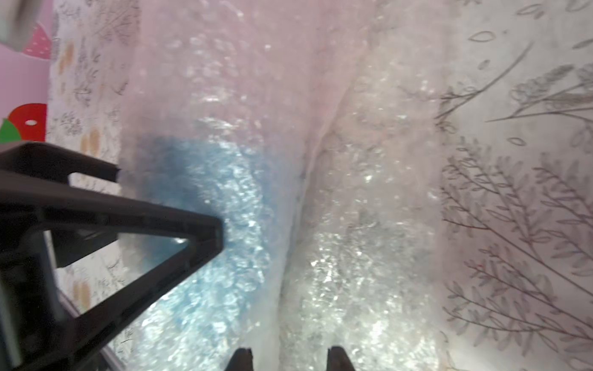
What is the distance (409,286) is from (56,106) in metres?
0.621

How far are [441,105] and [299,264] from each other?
112mm

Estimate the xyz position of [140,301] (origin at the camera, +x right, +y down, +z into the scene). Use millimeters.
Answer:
(-57, 39, 101)

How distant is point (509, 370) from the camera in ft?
0.380

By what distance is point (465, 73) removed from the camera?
0.436 feet

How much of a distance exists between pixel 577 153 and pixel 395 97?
73 millimetres

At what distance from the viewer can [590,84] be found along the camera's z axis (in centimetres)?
11.0

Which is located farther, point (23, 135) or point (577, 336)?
point (23, 135)

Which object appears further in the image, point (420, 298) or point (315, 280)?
point (315, 280)

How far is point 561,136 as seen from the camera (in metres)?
0.113

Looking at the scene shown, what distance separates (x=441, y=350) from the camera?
0.130 meters

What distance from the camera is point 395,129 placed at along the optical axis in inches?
5.88

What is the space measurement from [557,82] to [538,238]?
56mm

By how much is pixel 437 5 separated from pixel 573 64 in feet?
0.196

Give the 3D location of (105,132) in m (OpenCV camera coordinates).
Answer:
(-0.248, -0.063, 0.368)

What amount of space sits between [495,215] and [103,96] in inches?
17.32

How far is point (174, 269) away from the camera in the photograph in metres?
0.108

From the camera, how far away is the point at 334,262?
6.47 inches

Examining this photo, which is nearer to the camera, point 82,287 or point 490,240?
point 490,240

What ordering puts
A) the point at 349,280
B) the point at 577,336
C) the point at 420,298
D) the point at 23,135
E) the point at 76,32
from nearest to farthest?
the point at 577,336 < the point at 420,298 < the point at 349,280 < the point at 76,32 < the point at 23,135

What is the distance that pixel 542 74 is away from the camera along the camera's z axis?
11.8 cm

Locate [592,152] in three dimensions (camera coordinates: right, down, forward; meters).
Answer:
(0.106, -0.011, 0.108)

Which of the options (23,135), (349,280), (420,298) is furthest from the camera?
(23,135)
